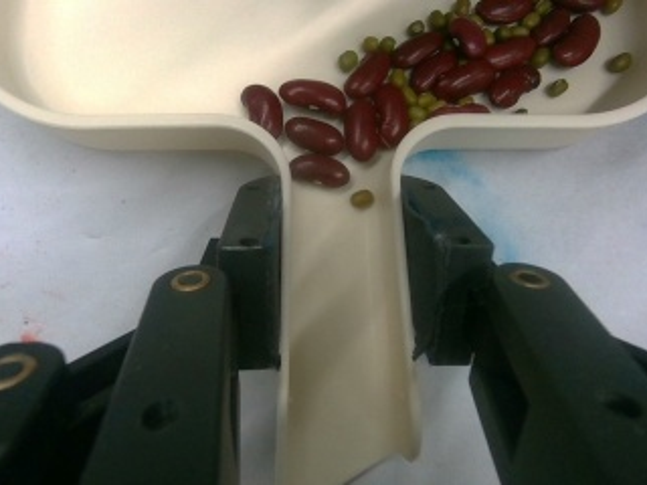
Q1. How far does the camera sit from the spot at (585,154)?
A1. 11.9 cm

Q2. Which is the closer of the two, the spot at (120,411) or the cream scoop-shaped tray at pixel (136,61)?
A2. The spot at (120,411)

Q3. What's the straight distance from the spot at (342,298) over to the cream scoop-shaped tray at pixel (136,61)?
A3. 7.8 cm

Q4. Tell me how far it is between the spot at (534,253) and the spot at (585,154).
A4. 3.2 cm

